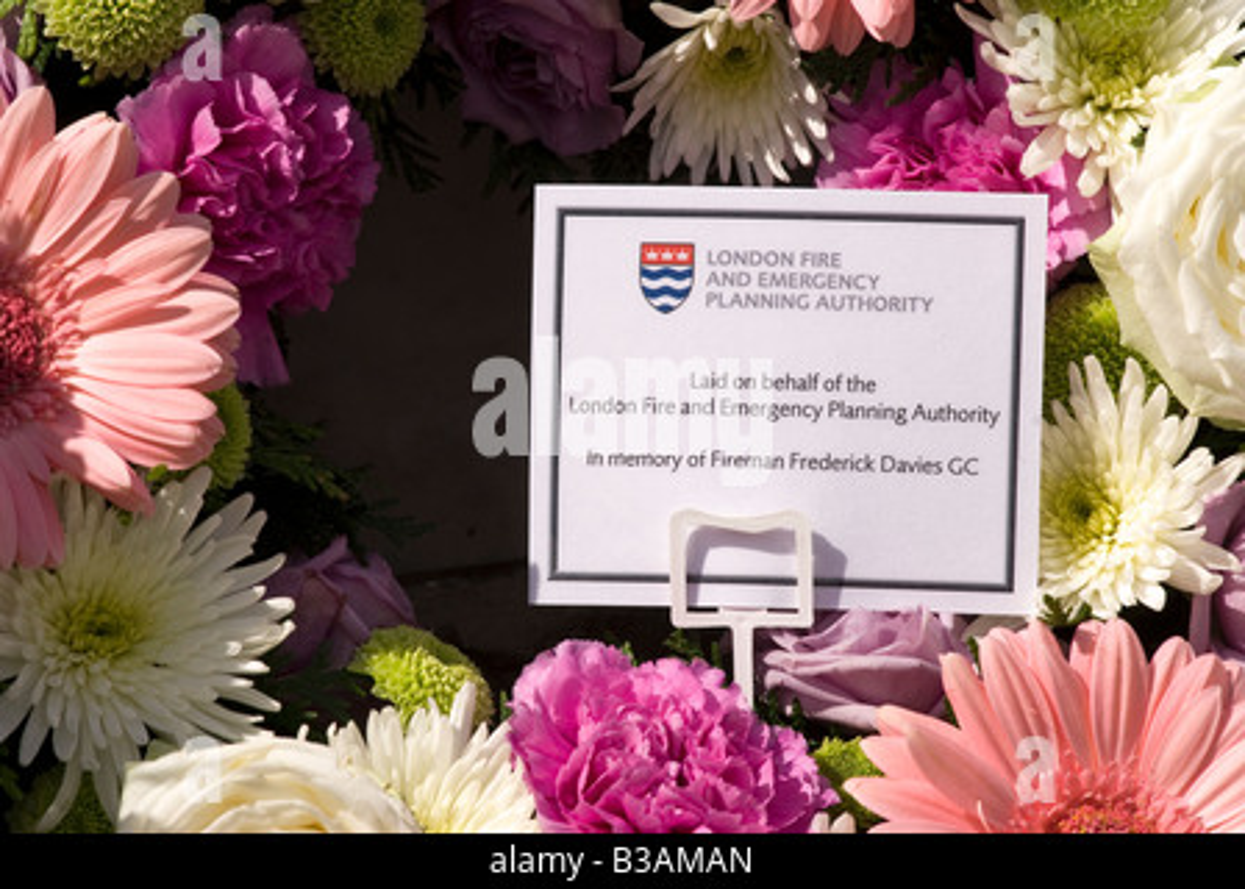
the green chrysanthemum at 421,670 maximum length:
31 millimeters
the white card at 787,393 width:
111 millimeters
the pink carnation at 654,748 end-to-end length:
68 millimeters
